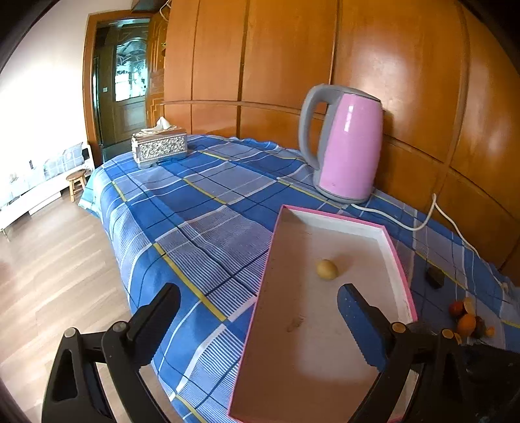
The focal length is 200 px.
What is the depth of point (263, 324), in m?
0.192
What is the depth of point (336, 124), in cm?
33.9
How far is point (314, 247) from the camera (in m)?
0.292
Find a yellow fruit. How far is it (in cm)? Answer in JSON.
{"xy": [327, 269], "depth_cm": 23.6}
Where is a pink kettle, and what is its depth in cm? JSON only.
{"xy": [348, 143], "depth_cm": 34.5}
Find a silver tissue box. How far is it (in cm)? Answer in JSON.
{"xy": [159, 146], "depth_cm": 51.3}
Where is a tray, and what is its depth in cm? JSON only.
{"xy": [383, 232], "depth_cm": 29.3}
